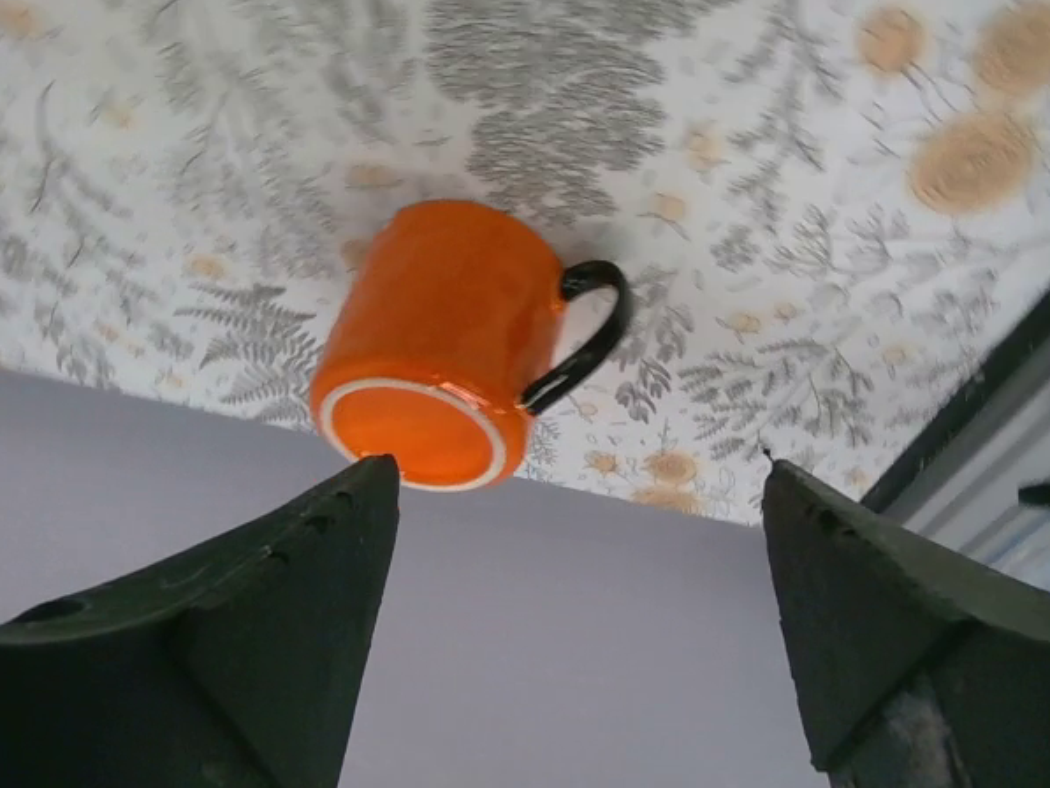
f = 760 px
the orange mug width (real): 0.087 metres
